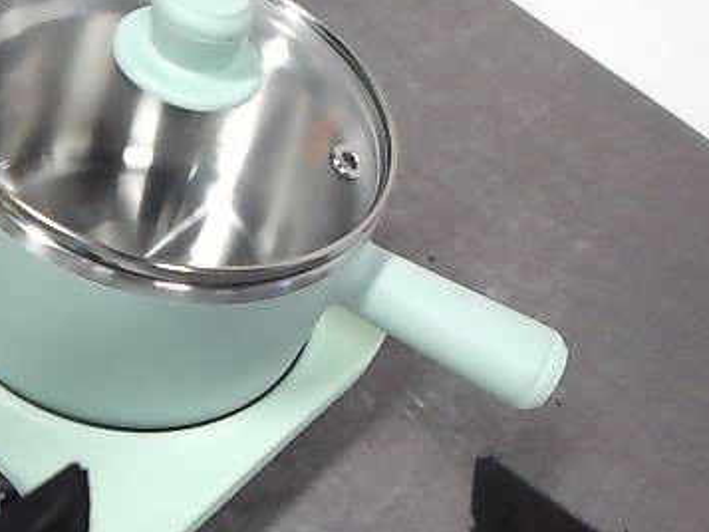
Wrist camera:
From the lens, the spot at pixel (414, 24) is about 67 cm away.
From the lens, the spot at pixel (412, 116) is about 60 cm away.
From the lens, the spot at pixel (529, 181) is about 59 cm away.
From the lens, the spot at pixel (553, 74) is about 69 cm away.
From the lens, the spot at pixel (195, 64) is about 27 cm away.
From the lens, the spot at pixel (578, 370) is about 50 cm away.
